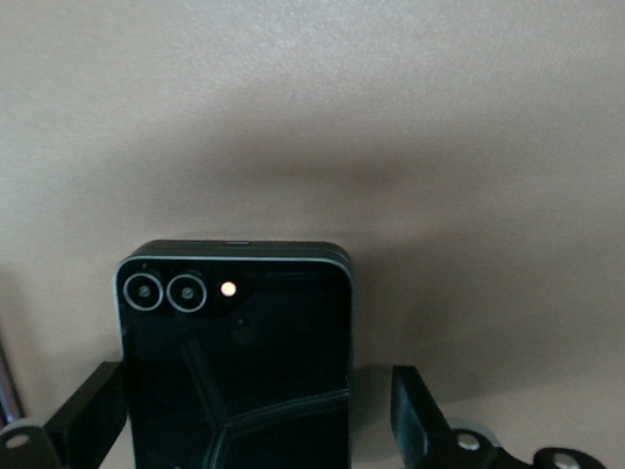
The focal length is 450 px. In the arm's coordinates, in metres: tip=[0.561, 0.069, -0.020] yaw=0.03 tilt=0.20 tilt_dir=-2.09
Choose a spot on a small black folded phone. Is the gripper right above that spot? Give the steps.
Small black folded phone: pixel (236, 362)
Where the gripper would land: (260, 374)
Offset right in the picture: about -0.002 m
Offset up in the picture: about 0.022 m
Picture right, in the arm's axes = (cos(yaw), sin(yaw)) = (cos(0.03), sin(0.03)) = (1.000, 0.030)
Picture up, in the arm's axes = (-sin(yaw), cos(yaw)) = (-0.030, 1.000)
Move = offset right * picture right + offset up * picture up = -0.002 * (1.000, 0.030) + 0.022 * (-0.030, 1.000) = (-0.003, 0.022) m
Target = tip + move = (0.561, 0.069) + (-0.003, 0.022) = (0.558, 0.091) m
Length of the move = sqrt((-0.003)^2 + 0.022^2) = 0.022 m
Lined up (within 0.02 m)? 0.022 >= 0.02, so no
